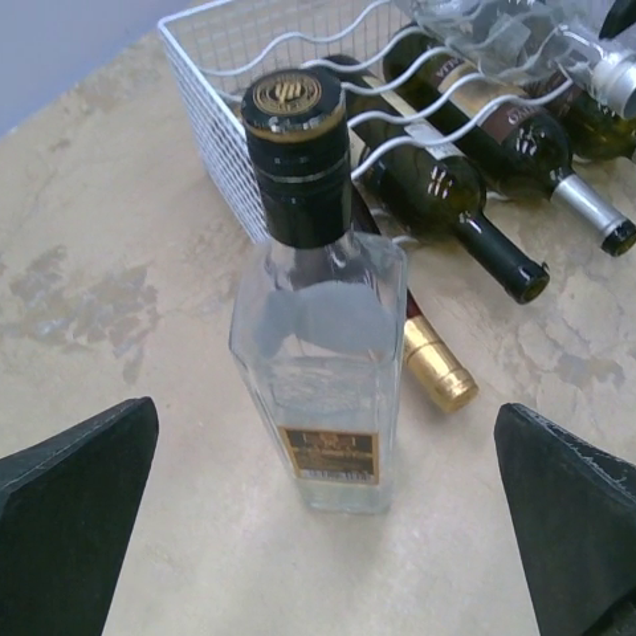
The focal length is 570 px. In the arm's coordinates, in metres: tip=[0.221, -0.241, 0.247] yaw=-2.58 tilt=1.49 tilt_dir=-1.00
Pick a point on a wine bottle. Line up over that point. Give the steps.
Wine bottle: at (425, 182)
Where the gripper would land: (371, 605)
Error right in the picture ~ 0.051 m
Error up in the picture ~ 0.279 m
Picture right, in the arm's axes = (cos(yaw), sin(yaw)) = (cos(-2.58), sin(-2.58)) = (-0.846, -0.533)
Picture up, in the arm's axes = (-sin(yaw), cos(yaw)) = (0.533, -0.846)
Move = error right * picture right + error up * picture up = 0.051 * (-0.846, -0.533) + 0.279 * (0.533, -0.846) = (0.106, -0.263) m
Target = tip + move = (0.221, -0.241) + (0.106, -0.263) = (0.327, -0.504) m
Length of the move = sqrt(0.106**2 + (-0.263)**2) = 0.284 m
Already lined up (within 0.02 m)? 0.284 >= 0.02, so no
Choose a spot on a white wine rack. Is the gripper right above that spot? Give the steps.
White wine rack: at (235, 39)
Where the gripper would land: (371, 605)
Error right in the picture ~ -0.098 m
Error up in the picture ~ 0.400 m
Picture right, in the arm's axes = (cos(yaw), sin(yaw)) = (cos(-2.58), sin(-2.58)) = (-0.846, -0.533)
Picture up, in the arm's axes = (-sin(yaw), cos(yaw)) = (0.533, -0.846)
Move = error right * picture right + error up * picture up = -0.098 * (-0.846, -0.533) + 0.400 * (0.533, -0.846) = (0.296, -0.286) m
Target = tip + move = (0.221, -0.241) + (0.296, -0.286) = (0.517, -0.527) m
Length of the move = sqrt(0.296**2 + (-0.286)**2) = 0.412 m
Lined up (within 0.02 m)? 0.412 >= 0.02, so no
